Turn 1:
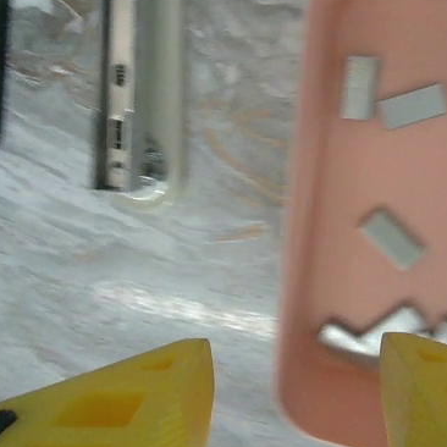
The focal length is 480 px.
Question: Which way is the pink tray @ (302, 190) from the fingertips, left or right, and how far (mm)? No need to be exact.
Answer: 4 mm to the right

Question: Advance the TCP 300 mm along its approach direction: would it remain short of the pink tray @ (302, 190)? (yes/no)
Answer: no

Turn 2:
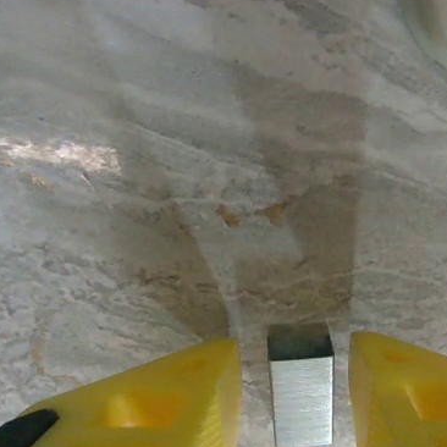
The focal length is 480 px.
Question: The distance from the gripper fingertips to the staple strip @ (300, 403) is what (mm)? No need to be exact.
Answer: 11 mm

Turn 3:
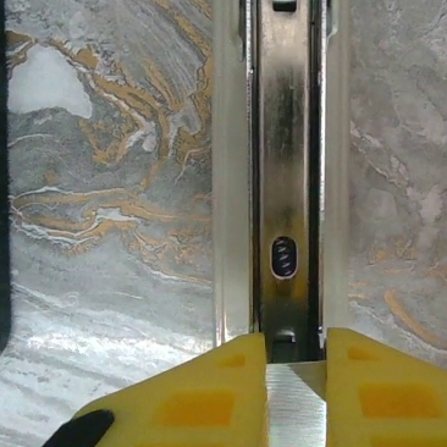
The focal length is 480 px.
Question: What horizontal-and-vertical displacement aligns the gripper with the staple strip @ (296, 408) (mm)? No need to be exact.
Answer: 0 mm to the left / 7 mm down

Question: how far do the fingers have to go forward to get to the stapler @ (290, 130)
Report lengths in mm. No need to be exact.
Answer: 19 mm

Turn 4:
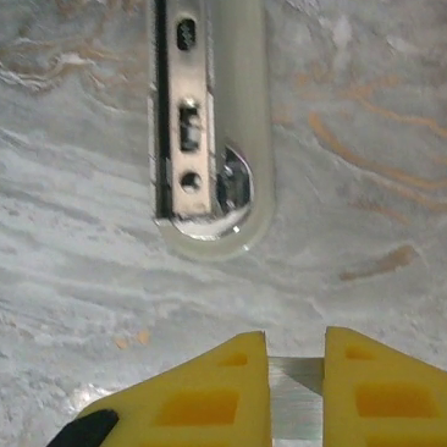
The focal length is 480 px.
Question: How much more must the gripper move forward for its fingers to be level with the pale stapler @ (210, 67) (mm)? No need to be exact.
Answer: 48 mm

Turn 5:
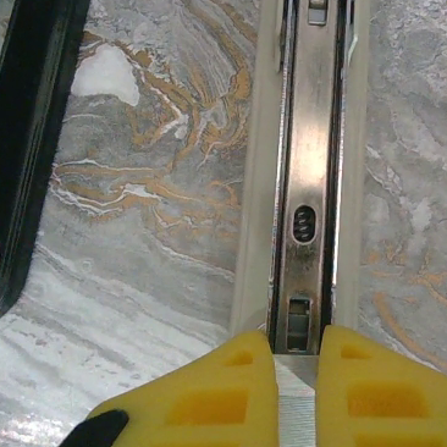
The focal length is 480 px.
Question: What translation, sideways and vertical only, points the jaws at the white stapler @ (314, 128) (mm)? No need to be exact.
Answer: 5 mm to the right / 34 mm up

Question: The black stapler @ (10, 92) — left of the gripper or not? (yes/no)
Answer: yes

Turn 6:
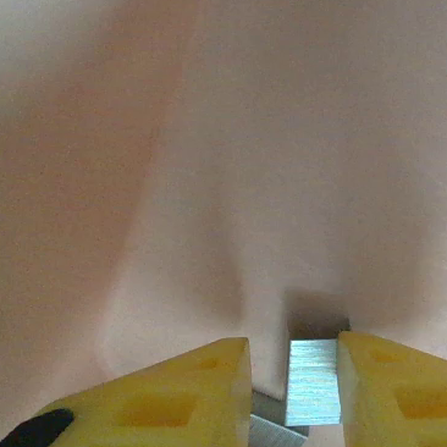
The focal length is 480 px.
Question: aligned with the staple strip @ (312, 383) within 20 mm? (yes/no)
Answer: yes

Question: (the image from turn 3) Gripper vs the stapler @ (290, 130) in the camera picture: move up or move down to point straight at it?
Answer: up

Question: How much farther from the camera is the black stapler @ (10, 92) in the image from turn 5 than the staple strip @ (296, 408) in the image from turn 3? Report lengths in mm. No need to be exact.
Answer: 44 mm

